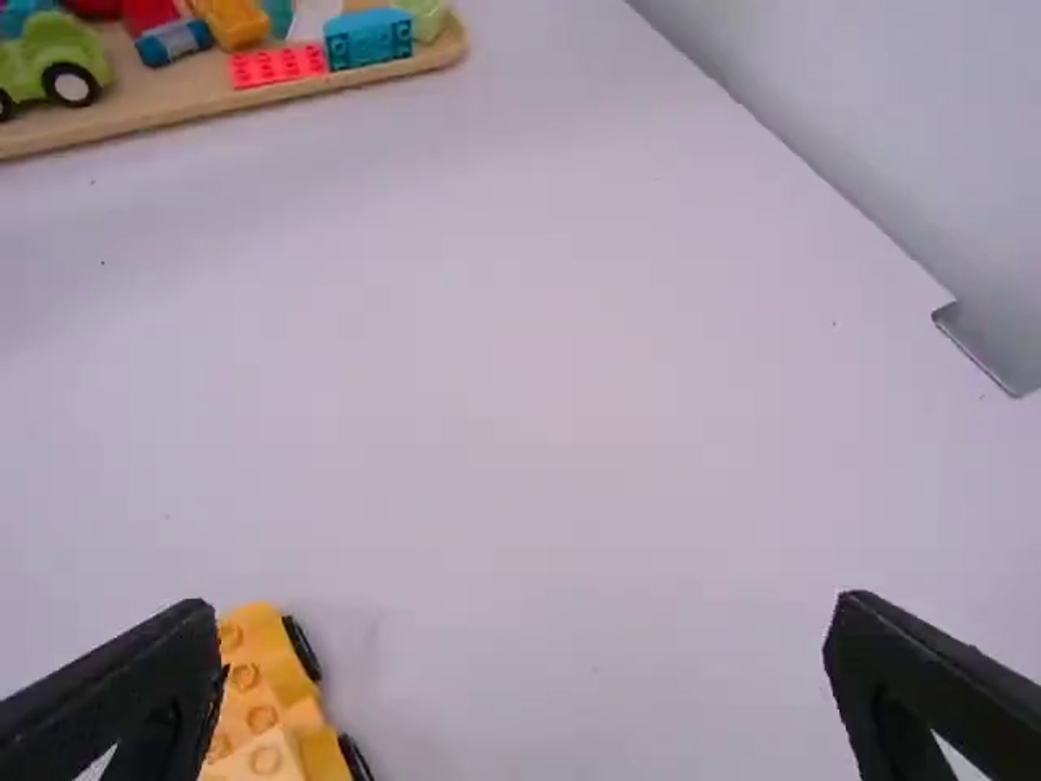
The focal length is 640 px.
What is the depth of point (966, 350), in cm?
36.0
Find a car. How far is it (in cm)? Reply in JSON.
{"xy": [56, 64], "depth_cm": 38.5}
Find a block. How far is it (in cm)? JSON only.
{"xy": [374, 36], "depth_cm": 43.3}
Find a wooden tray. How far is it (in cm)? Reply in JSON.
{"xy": [186, 90], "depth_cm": 42.4}
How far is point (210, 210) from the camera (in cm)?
37.2
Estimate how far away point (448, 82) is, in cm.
45.8
